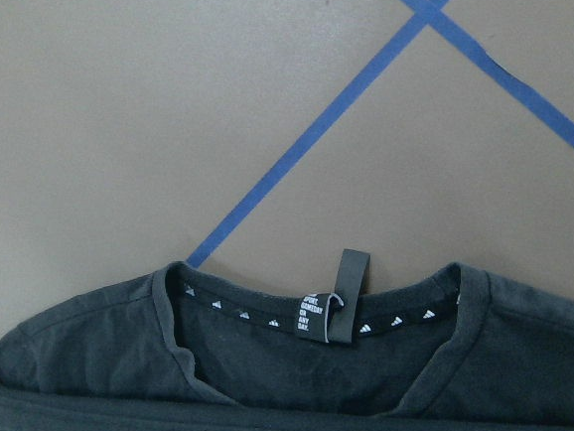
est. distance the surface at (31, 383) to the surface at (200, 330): 5 inches
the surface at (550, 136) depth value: 10 inches
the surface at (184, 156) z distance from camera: 12 inches
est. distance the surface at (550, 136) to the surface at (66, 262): 13 inches
